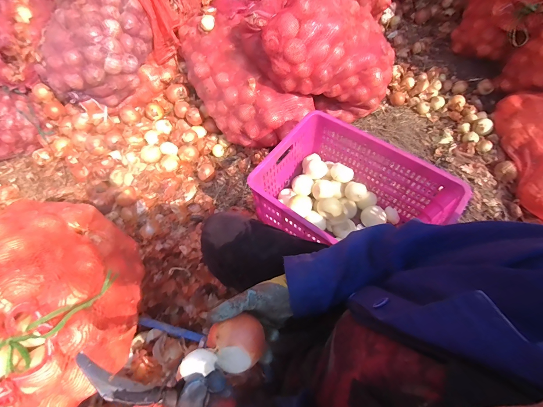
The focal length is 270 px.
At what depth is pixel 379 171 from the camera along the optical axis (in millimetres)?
902

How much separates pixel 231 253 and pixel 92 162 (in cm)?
89.2

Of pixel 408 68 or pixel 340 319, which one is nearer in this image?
pixel 340 319

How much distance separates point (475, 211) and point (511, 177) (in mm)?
220

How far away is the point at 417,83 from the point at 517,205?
691mm

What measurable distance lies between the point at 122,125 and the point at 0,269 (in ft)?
2.733

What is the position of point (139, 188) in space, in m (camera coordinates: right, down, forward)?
(-0.523, -0.057, 1.075)

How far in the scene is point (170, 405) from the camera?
13.00 inches

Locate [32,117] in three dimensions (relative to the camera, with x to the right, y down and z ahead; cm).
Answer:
(-93.0, -33.4, 105.9)

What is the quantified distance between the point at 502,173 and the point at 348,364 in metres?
1.205

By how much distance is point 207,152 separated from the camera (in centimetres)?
111.4

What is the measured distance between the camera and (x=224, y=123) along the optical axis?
1.065m

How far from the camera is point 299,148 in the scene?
94.6cm

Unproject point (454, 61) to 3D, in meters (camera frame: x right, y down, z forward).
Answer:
(0.956, -0.745, 1.422)

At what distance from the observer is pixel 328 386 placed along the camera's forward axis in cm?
30.9

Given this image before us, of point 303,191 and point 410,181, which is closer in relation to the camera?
point 410,181

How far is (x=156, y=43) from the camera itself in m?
1.104

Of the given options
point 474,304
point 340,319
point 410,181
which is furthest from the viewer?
point 410,181

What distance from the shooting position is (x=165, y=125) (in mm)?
1181

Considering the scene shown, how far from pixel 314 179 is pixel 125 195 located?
705 mm

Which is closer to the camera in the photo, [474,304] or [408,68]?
[474,304]

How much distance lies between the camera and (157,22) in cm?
107.8

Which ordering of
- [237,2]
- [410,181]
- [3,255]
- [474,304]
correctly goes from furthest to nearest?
1. [237,2]
2. [410,181]
3. [3,255]
4. [474,304]
